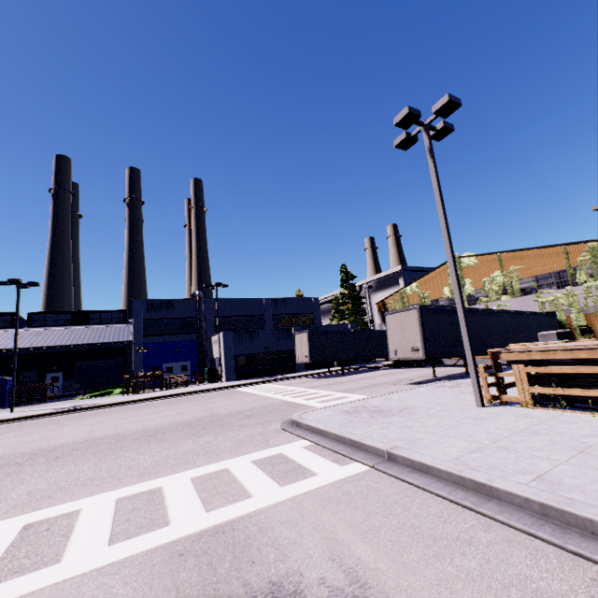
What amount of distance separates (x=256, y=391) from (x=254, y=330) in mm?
11004

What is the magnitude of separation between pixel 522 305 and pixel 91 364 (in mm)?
47068

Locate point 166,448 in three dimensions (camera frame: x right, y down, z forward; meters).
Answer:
(-4.09, 4.61, 9.26)

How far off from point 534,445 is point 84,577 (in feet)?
24.8

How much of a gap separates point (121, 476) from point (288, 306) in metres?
36.5

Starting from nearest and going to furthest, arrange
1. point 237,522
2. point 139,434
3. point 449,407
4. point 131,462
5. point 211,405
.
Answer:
point 237,522 < point 131,462 < point 449,407 < point 139,434 < point 211,405

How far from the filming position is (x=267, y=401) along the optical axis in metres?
16.4

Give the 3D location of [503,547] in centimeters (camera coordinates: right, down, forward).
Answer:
(241, 293, 353)

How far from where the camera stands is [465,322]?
31.2ft

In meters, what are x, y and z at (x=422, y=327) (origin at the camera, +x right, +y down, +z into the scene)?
(6.51, 1.50, 15.71)

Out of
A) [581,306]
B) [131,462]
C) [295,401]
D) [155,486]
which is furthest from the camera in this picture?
[581,306]

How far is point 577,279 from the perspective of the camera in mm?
21984

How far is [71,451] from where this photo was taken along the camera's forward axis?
1003cm

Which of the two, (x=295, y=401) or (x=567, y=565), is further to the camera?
(x=295, y=401)

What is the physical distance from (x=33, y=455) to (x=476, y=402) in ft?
47.9

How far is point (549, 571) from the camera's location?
3.11m

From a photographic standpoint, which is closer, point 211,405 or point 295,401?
point 295,401

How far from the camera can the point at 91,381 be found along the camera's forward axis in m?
37.1

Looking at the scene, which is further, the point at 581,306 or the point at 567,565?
the point at 581,306

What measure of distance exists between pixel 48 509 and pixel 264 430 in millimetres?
5728

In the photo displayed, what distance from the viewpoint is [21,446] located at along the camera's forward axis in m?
11.7

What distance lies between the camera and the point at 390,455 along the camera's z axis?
6.24 m

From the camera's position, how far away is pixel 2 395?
95.1 ft
